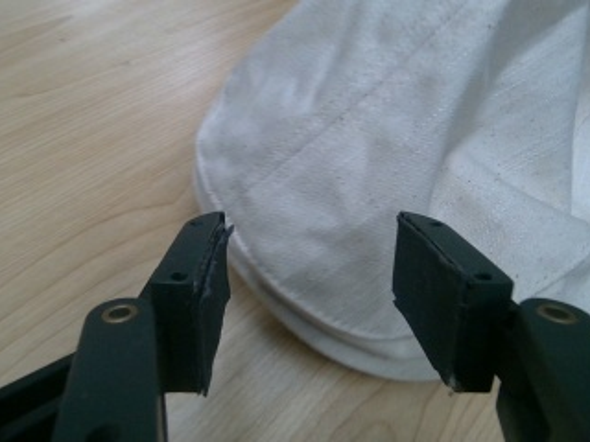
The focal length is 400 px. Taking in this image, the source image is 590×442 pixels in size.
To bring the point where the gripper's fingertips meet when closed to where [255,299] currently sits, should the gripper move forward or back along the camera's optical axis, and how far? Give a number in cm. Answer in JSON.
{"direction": "forward", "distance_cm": 3.8}

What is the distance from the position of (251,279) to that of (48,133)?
144mm

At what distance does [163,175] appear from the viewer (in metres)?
0.178

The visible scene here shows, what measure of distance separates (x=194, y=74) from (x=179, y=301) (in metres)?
0.179

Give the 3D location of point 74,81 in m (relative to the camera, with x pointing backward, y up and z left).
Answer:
(-0.208, 0.075, 0.119)

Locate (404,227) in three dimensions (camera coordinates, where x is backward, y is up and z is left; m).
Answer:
(-0.092, -0.001, -0.025)

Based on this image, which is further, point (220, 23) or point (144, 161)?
point (220, 23)

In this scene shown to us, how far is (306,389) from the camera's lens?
0.439 feet

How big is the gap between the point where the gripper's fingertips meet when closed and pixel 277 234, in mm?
11

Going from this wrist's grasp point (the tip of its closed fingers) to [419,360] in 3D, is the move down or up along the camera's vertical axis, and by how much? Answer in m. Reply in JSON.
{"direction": "down", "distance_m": 0.040}

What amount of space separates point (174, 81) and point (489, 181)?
0.164 m

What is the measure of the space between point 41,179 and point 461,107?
0.562 ft

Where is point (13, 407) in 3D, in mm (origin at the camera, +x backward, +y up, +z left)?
(-60, -29, 44)

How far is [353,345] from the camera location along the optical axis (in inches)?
4.89

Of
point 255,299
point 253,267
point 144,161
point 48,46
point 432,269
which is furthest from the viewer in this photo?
point 48,46

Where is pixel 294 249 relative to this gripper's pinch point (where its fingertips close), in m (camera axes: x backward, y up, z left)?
(-0.006, -0.006, 0.003)

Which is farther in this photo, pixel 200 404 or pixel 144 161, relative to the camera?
pixel 144 161

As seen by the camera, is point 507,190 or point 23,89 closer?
point 507,190

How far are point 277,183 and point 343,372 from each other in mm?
69

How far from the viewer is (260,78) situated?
144 mm

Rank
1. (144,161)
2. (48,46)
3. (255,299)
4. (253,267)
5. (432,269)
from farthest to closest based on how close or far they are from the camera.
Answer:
(48,46), (144,161), (255,299), (253,267), (432,269)

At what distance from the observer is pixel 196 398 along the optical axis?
5.08 inches

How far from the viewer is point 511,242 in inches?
4.93

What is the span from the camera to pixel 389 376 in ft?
0.433

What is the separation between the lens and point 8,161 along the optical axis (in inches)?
6.90

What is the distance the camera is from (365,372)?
139 mm

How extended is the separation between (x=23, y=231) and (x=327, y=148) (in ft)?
0.423
